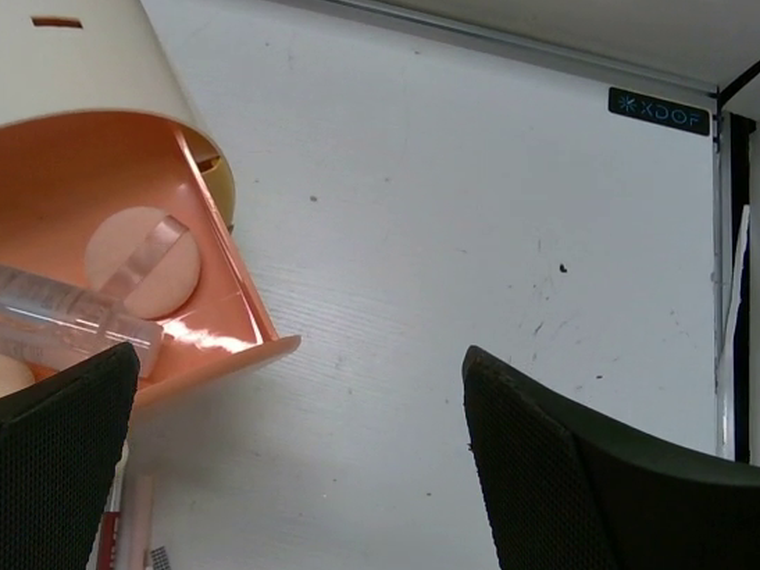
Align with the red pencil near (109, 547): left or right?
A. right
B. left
B.

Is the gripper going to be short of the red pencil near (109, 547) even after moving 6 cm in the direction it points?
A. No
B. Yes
A.

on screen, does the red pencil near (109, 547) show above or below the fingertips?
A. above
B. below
B.

